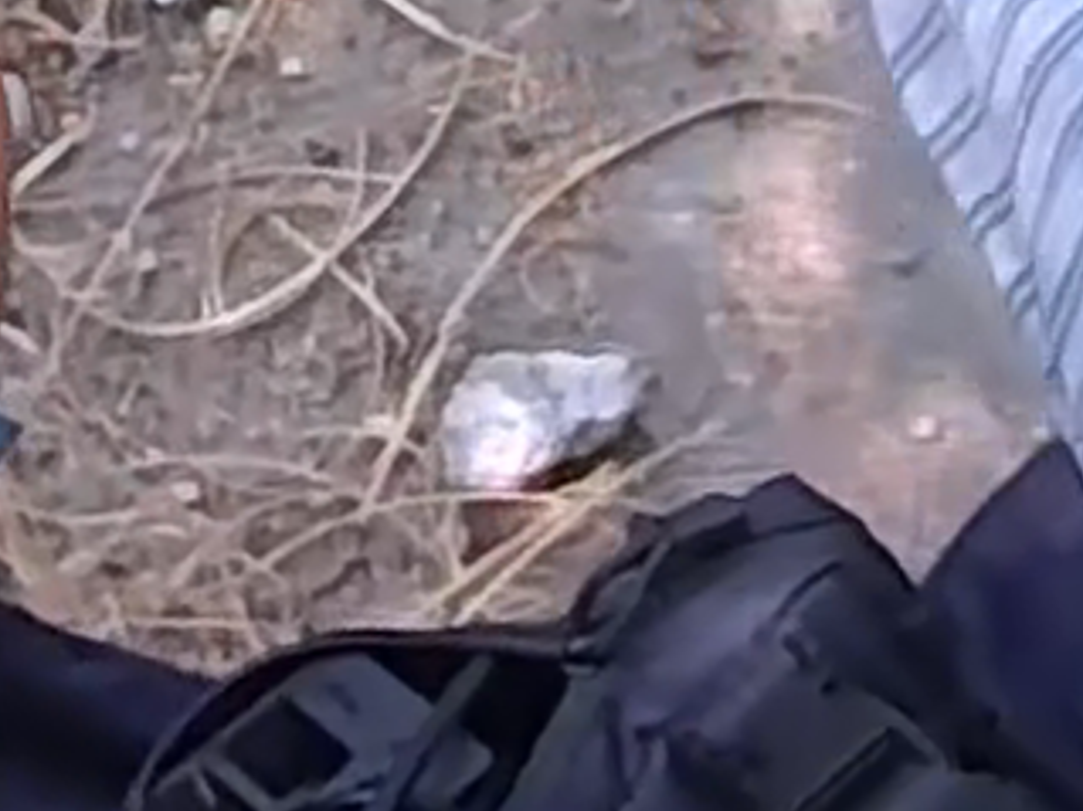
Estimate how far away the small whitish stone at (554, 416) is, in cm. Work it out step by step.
Opposite edges: (438, 426), (638, 426)
Physical size ≈ 7.7 cm
Apparent size = 638 - 438 = 200 px
Focal length ≈ 2410 px
Distance from the camera = focal length * physical size / apparent size = 2410 * 7.7 / 200 = 92.8 cm
